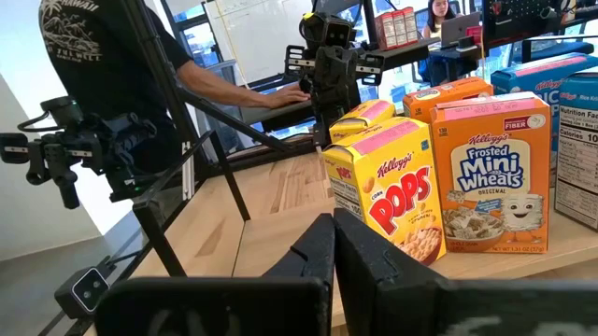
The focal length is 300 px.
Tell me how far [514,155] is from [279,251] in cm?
24.0

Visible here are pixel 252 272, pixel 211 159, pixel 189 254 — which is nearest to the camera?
pixel 252 272

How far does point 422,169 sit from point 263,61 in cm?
335.4

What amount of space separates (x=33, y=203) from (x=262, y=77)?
233.7cm

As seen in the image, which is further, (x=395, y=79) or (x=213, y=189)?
(x=395, y=79)

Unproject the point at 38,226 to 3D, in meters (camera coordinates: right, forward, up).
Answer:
(-2.139, 2.403, -0.458)

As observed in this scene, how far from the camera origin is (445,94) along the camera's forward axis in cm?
28.2

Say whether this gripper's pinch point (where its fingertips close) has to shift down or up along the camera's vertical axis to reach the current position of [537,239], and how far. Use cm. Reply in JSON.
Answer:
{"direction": "down", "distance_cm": 3.7}

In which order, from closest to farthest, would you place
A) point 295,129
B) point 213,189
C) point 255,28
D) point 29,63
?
point 213,189 < point 295,129 < point 29,63 < point 255,28

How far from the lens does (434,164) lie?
236 millimetres

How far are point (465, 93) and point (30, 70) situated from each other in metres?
2.676

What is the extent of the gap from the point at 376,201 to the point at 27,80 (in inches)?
103.65

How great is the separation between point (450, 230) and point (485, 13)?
94.89 inches

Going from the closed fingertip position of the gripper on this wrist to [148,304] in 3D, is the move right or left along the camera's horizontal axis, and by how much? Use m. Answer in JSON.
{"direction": "left", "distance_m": 0.029}

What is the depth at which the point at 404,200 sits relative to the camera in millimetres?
230

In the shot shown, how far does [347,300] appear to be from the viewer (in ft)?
0.271

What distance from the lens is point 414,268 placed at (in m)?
0.063

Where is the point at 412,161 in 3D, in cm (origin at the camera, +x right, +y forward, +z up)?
(8.1, 22.7, 0.6)

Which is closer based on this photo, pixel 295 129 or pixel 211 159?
pixel 211 159

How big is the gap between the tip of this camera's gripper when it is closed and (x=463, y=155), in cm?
16.3

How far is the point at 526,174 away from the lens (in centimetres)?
21.7

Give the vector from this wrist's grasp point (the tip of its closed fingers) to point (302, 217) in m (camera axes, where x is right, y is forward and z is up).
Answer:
(-0.014, 0.286, -0.044)

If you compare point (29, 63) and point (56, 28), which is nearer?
point (56, 28)

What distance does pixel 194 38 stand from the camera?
3.415 meters

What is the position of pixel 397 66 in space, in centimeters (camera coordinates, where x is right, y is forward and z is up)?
(34.9, 113.9, 38.8)

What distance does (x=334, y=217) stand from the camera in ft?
0.308

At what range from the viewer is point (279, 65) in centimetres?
332.4
